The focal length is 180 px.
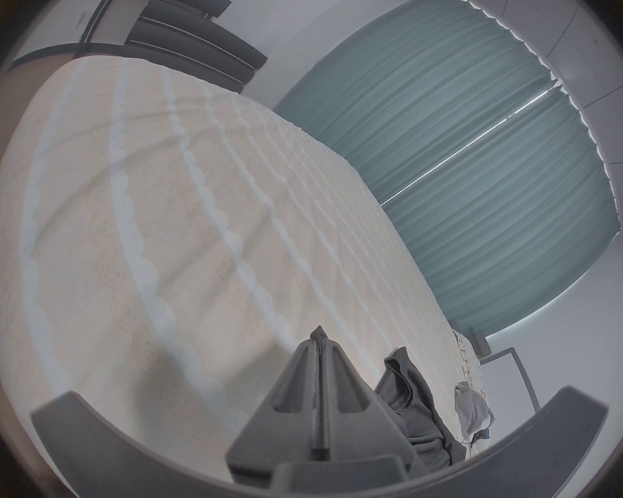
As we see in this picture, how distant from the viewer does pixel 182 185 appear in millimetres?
140

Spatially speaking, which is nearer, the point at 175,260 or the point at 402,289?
the point at 175,260

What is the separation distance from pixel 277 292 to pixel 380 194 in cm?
156.1

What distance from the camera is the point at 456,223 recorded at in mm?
1224

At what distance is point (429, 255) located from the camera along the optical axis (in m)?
1.39

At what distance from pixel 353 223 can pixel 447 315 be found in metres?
1.70

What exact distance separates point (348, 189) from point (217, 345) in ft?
2.16

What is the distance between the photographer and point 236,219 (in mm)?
172

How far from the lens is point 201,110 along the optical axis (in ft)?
0.69

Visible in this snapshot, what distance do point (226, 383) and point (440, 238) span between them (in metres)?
1.69

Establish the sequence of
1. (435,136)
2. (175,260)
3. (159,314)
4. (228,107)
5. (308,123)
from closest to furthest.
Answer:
(159,314)
(175,260)
(228,107)
(435,136)
(308,123)

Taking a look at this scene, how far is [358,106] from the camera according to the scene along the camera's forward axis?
137.1cm

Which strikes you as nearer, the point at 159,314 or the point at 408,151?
the point at 159,314

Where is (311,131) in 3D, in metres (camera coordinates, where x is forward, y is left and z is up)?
(1.656, 0.010, 1.212)

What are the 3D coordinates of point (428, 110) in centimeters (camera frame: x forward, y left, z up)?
(109.7, -97.2, 118.4)

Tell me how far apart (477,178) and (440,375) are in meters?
1.50

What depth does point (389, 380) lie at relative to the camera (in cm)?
20.0

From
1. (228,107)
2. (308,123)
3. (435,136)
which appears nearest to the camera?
(228,107)

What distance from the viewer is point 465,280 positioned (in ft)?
4.16

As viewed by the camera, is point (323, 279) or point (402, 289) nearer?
point (323, 279)

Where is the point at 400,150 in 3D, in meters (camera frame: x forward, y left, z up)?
(1.312, -0.753, 0.851)

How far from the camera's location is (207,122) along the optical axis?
8.17 inches

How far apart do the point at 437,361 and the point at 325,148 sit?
3.171 ft
